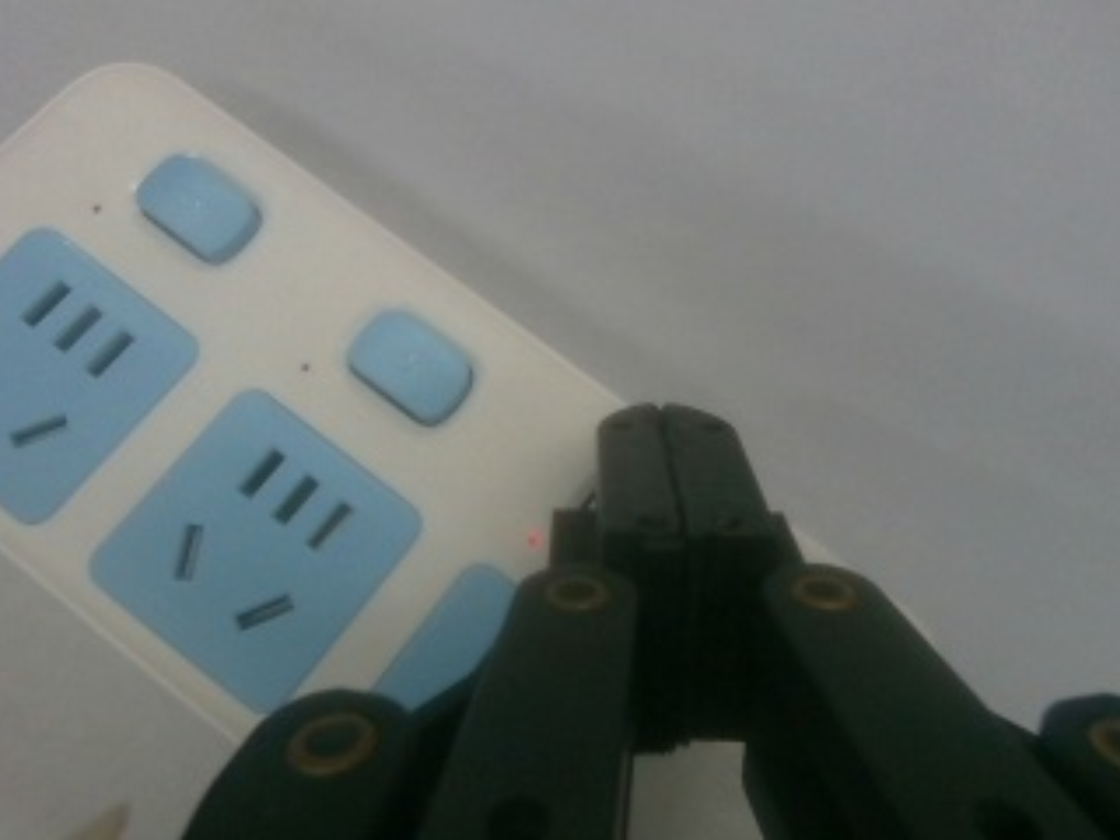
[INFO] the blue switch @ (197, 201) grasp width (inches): 0.5
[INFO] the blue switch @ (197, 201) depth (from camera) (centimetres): 11.5
